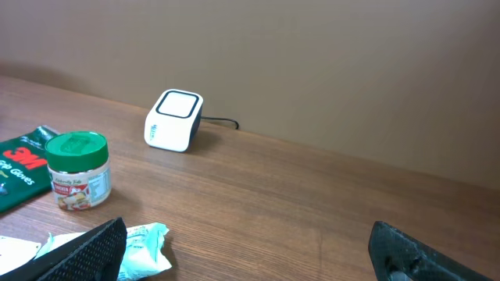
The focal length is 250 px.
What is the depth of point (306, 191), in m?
0.451
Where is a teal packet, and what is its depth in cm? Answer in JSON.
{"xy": [25, 180], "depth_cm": 33.3}
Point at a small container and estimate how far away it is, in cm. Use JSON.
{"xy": [76, 154], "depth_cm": 29.2}
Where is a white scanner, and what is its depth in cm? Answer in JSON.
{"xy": [174, 115], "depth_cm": 49.0}
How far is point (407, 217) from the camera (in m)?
0.433
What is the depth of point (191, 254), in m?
0.296
